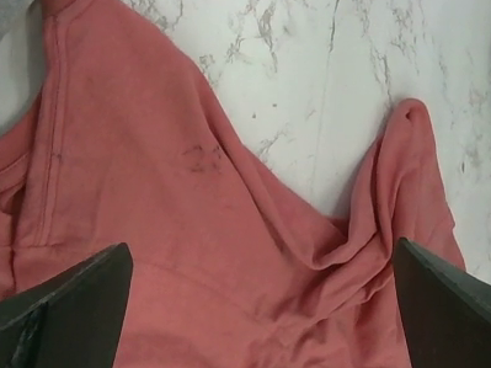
Input: Can you tell me the distance from the gripper's fingers to the pink cloth seen at 262,323 (cm)?
Output: 24.4 centimeters
